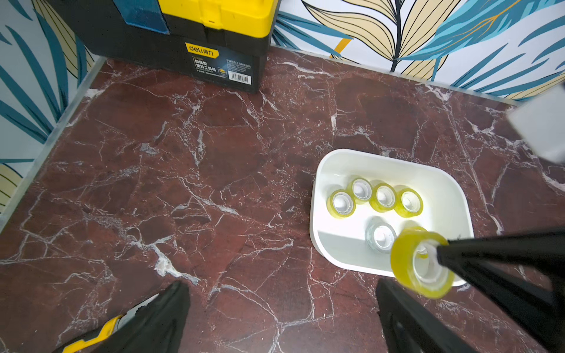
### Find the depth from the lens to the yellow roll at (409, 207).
approximately 35.6 centimetres

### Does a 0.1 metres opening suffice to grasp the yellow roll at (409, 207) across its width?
yes

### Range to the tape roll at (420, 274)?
approximately 16.0 centimetres

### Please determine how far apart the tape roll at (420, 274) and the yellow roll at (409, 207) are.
approximately 22.9 centimetres

